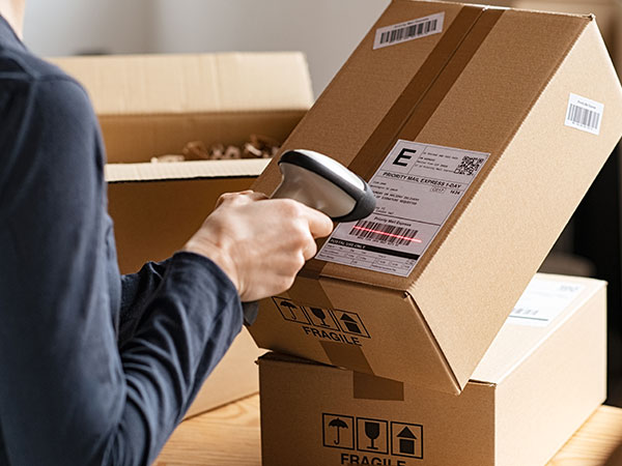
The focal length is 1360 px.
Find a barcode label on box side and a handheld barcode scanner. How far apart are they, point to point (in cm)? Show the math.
Barcode label on box side: at (404, 208), depth ≈ 121.0 cm
Handheld barcode scanner: at (319, 194), depth ≈ 112.1 cm
Offset in the image plane ≈ 7.7 cm
Depth offset = 121.0 − 112.1 = 8.9 cm
Straight-line distance = √(offset in the image plane² + depth offset²) = √(7.7² + 8.9²) = 11.8 cm
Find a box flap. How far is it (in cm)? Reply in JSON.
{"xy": [192, 83], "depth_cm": 181.8}
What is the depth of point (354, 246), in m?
1.206
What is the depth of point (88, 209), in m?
0.941
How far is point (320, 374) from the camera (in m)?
1.311
